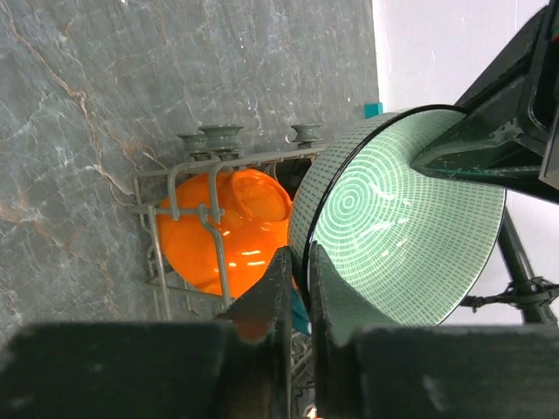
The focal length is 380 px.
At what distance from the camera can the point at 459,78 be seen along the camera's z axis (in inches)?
26.23

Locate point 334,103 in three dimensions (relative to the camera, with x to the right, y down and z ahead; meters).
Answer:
(0.084, -0.160, 0.565)

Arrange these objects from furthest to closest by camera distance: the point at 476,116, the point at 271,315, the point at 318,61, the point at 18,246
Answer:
the point at 318,61
the point at 18,246
the point at 476,116
the point at 271,315

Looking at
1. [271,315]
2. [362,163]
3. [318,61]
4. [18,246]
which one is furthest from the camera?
[318,61]

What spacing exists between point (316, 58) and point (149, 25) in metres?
0.273

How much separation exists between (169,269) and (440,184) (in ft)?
0.728

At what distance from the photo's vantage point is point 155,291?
0.304 metres

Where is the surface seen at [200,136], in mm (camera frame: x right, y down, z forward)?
(-51, -48, 251)

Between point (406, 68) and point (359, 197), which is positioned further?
point (406, 68)

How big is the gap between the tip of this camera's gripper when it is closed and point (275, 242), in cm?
12.4

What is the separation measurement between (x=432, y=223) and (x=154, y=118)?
223 mm

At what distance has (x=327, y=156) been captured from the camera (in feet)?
0.462

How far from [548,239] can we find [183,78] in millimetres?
686

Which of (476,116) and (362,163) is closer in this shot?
(476,116)

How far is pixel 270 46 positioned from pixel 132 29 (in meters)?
0.178

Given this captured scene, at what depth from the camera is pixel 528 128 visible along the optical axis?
4.12 inches

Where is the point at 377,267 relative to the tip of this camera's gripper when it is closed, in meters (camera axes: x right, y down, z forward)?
(0.042, 0.013, 0.044)

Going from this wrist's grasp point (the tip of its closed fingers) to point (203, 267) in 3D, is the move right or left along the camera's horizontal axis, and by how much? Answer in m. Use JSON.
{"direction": "left", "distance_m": 0.060}

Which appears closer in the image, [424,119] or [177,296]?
[424,119]

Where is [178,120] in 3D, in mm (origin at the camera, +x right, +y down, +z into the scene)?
(-84, -75, 322)

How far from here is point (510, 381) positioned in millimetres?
30

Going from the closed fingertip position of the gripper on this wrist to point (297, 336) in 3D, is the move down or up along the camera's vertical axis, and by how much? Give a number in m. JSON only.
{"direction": "down", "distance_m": 0.146}

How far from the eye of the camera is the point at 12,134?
0.225 metres

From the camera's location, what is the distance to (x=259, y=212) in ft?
0.885

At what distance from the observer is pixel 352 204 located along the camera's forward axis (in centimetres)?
18.0

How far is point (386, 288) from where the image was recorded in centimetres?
19.2

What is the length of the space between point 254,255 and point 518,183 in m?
0.168
